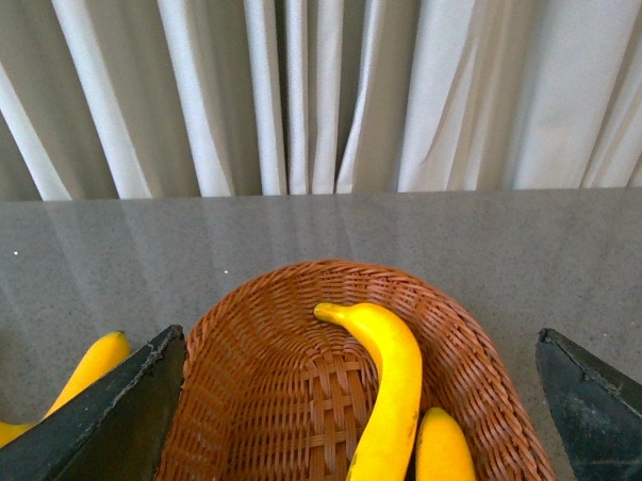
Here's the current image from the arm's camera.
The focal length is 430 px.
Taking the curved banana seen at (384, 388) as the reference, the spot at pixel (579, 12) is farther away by twenty-one centimetres.
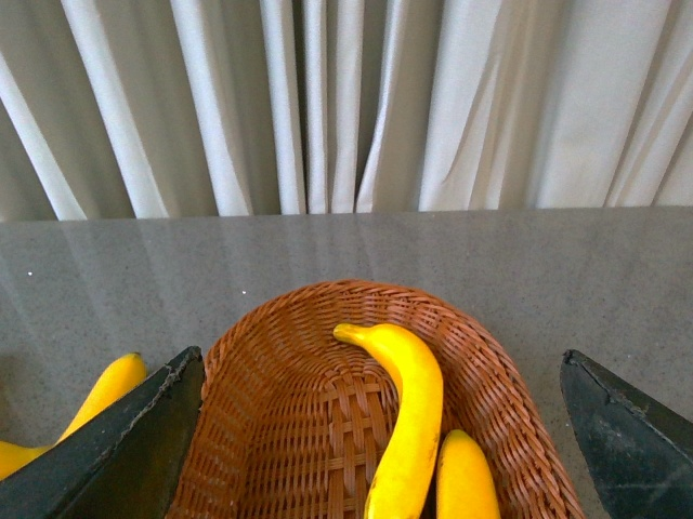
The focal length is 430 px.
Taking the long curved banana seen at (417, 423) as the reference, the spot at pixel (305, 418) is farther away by five centimetres.
